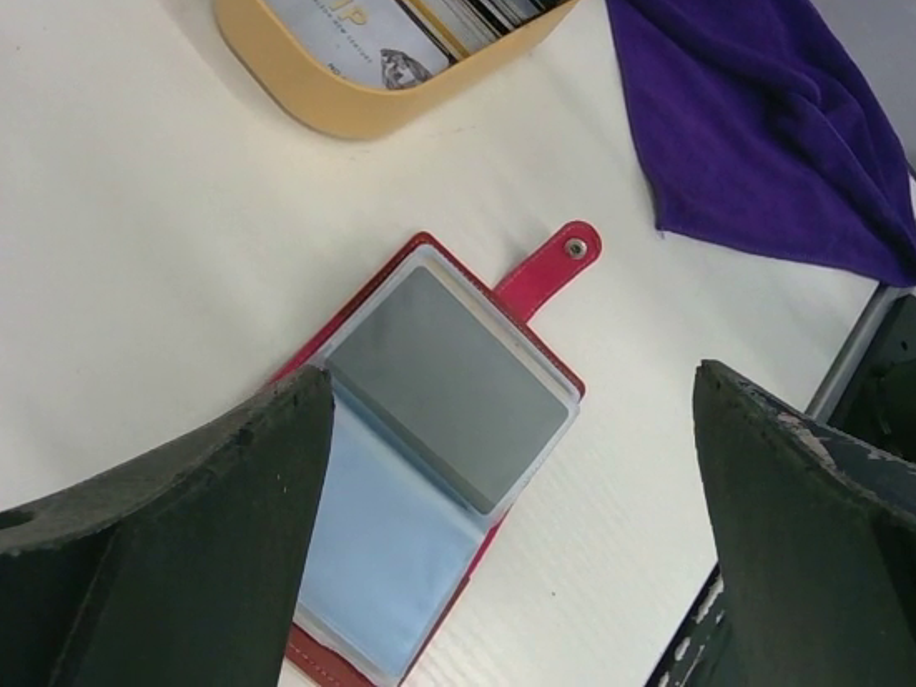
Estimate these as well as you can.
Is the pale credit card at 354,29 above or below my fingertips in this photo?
In the photo, the pale credit card at 354,29 is above the fingertips.
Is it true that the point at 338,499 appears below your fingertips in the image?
Yes.
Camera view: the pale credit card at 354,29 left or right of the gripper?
Left, that's it.
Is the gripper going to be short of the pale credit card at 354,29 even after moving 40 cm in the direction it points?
no
